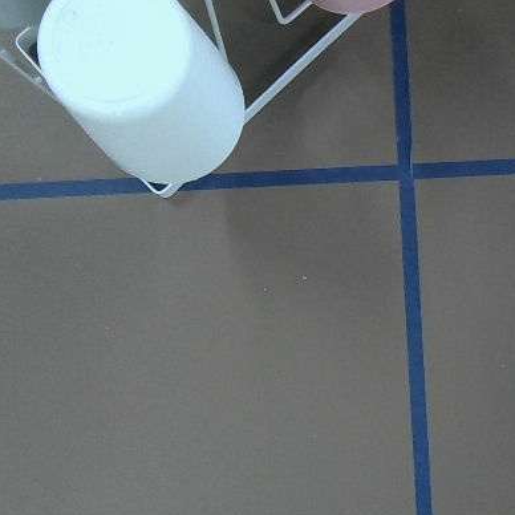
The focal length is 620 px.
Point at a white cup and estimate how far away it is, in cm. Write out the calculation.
Position in the image: (142, 85)
Edges: (81, 128), (199, 27)
Apparent size = √((199 - 81)² + (128 - 27)²) = 155 px
Physical size ≈ 6.1 cm
Depth = focal length · physical size / apparent size = 620 · 6.1 / 155 = 24.4 cm
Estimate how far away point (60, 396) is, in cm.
38.2
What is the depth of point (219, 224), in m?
0.384
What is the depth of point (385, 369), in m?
0.384
